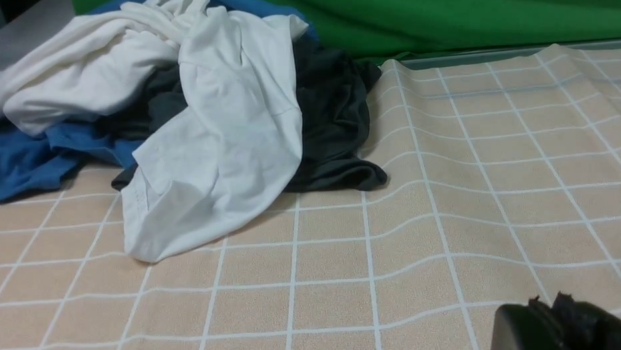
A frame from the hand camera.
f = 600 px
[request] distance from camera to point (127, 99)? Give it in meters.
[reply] The camera is 0.507 m from point (127, 99).
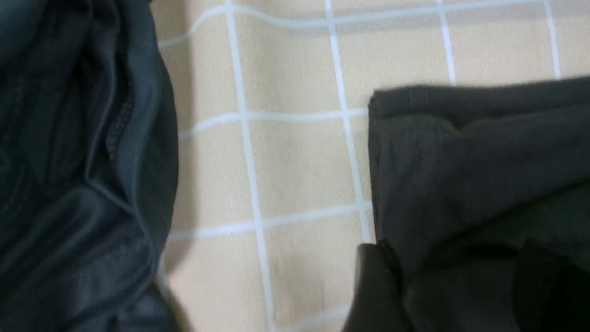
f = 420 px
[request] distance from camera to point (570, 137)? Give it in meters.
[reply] The camera is 0.162 m from point (570, 137).
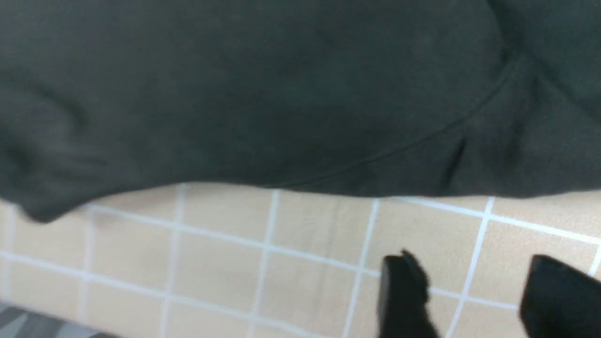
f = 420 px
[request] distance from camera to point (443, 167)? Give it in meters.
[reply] The camera is 0.190 m from point (443, 167).
